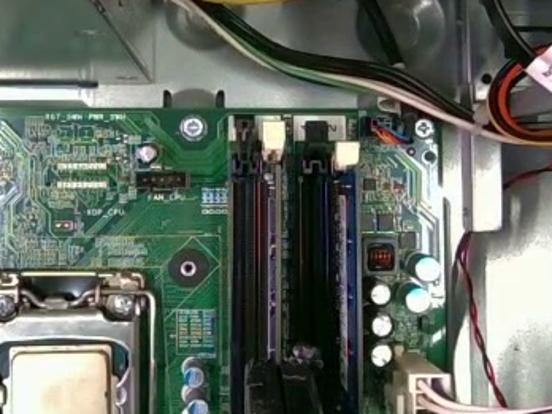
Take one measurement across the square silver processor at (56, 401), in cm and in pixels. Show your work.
Real span ≈ 3.1 cm
Edge pixels: (7, 401), (111, 401)
Apparent span = 111 − 7 = 104 px
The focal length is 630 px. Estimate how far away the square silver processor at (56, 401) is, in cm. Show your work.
Depth = focal length × real span / apparent span = 630 × 3.1 / 104 = 18.8 cm
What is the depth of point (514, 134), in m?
0.181
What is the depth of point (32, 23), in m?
0.123
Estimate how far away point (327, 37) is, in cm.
21.0
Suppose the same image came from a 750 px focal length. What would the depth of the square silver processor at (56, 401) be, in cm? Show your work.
Depth = focal length × real span / apparent span = 750 × 3.1 / 104 = 22.4 cm
